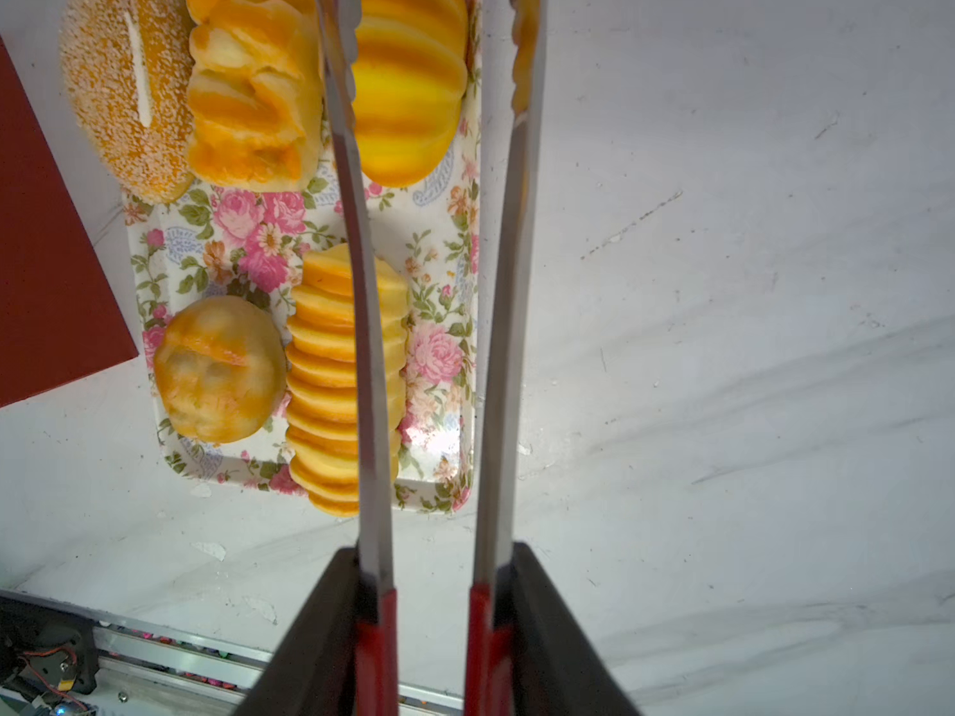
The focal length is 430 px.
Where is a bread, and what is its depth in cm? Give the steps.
Position in the image: (219, 374)
Opposite edges: (204, 299), (237, 440)
Span in pixels = sqrt((237 - 204)**2 + (440 - 299)**2) = 145 px
Actual span ~ 7.8 cm
Distance = focal length * actual span / span in pixels = 430 * 7.8 / 145 = 23.1 cm
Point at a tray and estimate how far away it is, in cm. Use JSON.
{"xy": [248, 226], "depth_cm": 26.1}
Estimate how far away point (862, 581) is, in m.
0.232
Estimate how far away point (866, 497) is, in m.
0.223
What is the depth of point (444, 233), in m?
0.238
